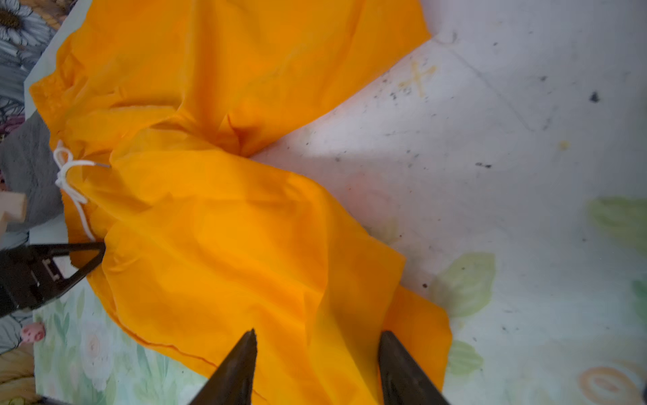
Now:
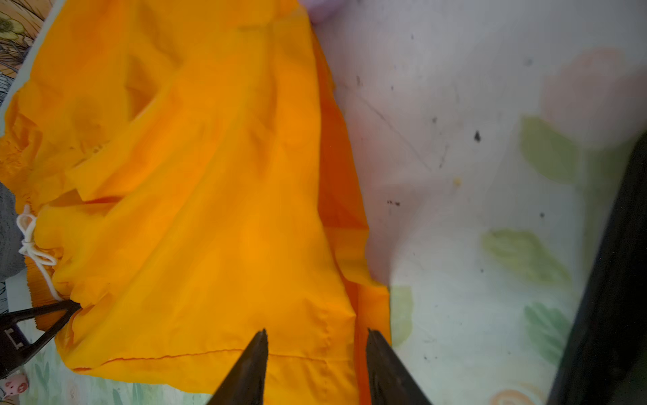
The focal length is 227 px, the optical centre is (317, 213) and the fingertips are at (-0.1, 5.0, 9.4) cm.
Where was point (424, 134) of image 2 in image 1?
[528, 94]
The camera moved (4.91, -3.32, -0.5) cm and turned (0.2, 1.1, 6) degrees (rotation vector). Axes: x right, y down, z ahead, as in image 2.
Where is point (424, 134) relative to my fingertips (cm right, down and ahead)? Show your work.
Same point in image 1: (528, 94)
Lens distortion: small
Without the rotation = (528, 94) rotated by (-0.2, -1.1, -6) degrees = (506, 76)
Shift in x = 506 − 424 = 82 px
Pixels from centre = 506 − 317 = 189 px
Depth = (focal length × move right − pixels from centre × move ahead) ÷ shift = (227 × 4.91 − 189 × (-0.5)) ÷ 82 = (1114.57 − (-94.5)) ÷ 82 = 1209.07 ÷ 82 = 14.7 cm
Right of the camera ≈ 6.9 cm
Down from the camera ≈ -4.7 cm
Offset = (right, down, depth) − fingertips = (6.9, -4.7, 14.7) − (-0.1, 5.0, 9.4) = (7.0, -9.7, 5.3) cm
If I closed now, would that point be between the fingertips? no
